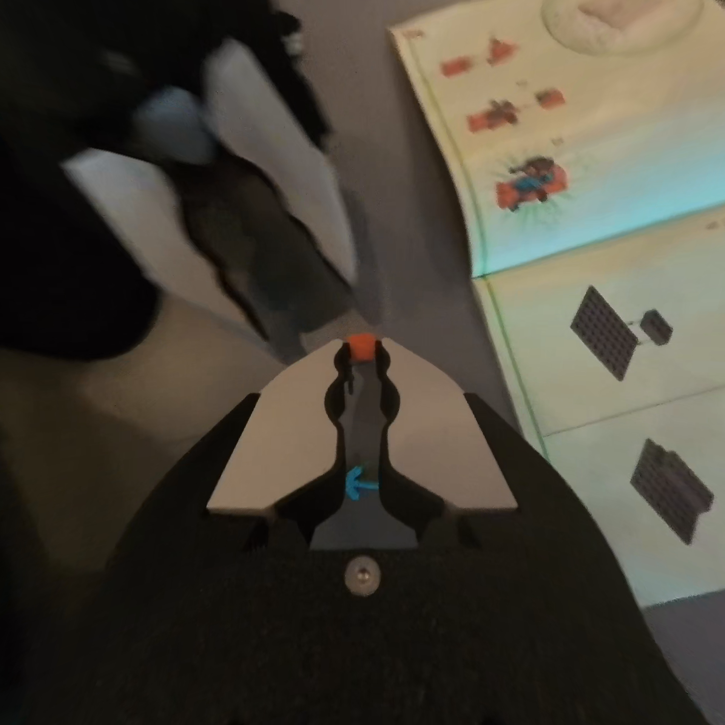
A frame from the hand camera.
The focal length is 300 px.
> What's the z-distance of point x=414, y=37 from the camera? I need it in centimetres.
20.4 centimetres
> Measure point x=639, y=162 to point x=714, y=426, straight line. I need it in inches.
5.9 inches
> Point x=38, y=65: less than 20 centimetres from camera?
yes
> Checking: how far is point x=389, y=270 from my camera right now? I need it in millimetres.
195 millimetres
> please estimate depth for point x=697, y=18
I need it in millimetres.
173 millimetres
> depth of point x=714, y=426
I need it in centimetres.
16.8 centimetres
